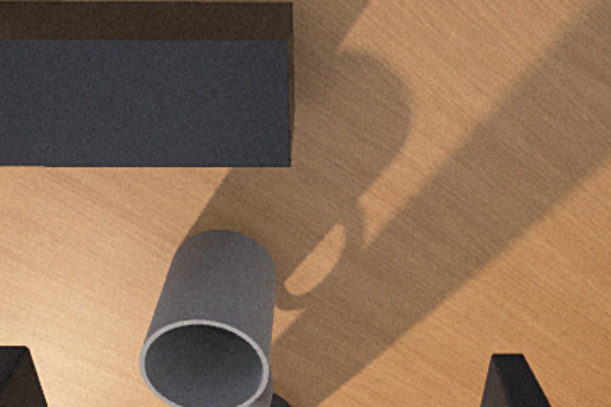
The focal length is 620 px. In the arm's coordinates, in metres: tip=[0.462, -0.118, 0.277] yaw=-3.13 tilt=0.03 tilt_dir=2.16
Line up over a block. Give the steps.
Block: pixel (101, 84)
Spot straight below the gripper: (297, 25)
Gap right in the picture ≈ -0.085 m
Gap up in the picture ≈ -0.007 m
Picture right, in the arm's axes = (cos(yaw), sin(yaw)) = (cos(-3.13), sin(-3.13)) = (-1.000, -0.012)
Picture up, in the arm's axes = (-sin(yaw), cos(yaw)) = (0.012, -1.000)
Move = gap right × picture right + gap up × picture up = -0.085 × (-1.000, -0.012) + (-0.007) × (0.012, -1.000) = (0.085, 0.008) m
New position = tip + move = (0.462, -0.118) + (0.085, 0.008) = (0.547, -0.110) m
Distance to move = √(0.085² + 0.008²) = 0.085 m
Lined up before moving (within 0.02 m)? 0.085 ≥ 0.02, so no
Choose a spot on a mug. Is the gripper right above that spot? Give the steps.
Mug: pixel (209, 356)
Spot straight below the gripper: (297, 25)
Gap right in the picture ≈ -0.059 m
Gap up in the picture ≈ -0.198 m
Picture right, in the arm's axes = (cos(yaw), sin(yaw)) = (cos(-3.13), sin(-3.13)) = (-1.000, -0.012)
Picture up, in the arm's axes = (-sin(yaw), cos(yaw)) = (0.012, -1.000)
Move = gap right × picture right + gap up × picture up = -0.059 × (-1.000, -0.012) + (-0.198) × (0.012, -1.000) = (0.057, 0.199) m
New position = tip + move = (0.462, -0.118) + (0.057, 0.199) = (0.519, 0.081) m
Distance to move = √(0.057² + 0.199²) = 0.207 m
Lined up (within 0.02 m)? 0.207 ≥ 0.02, so no
